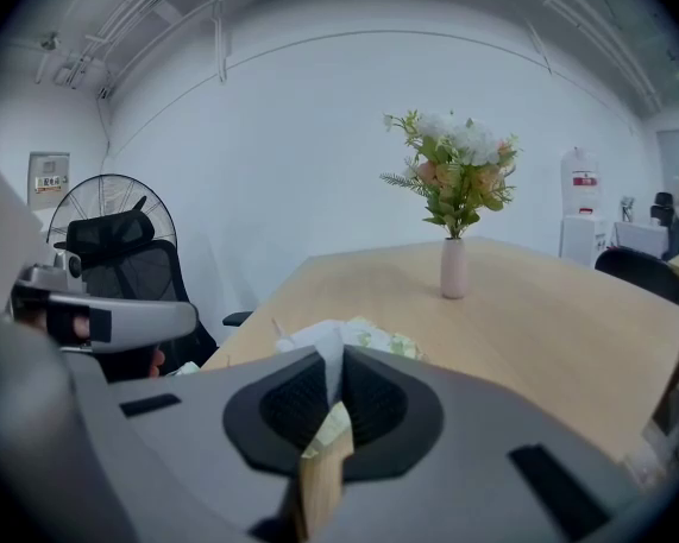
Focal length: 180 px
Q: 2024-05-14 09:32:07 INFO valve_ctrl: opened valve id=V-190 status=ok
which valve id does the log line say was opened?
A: V-190
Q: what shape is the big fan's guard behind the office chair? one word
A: round
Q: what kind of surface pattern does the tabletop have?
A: light wood grain
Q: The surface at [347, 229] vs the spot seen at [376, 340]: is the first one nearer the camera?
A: No.
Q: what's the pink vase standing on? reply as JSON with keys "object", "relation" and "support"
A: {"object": "pink vase", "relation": "on", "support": "table"}
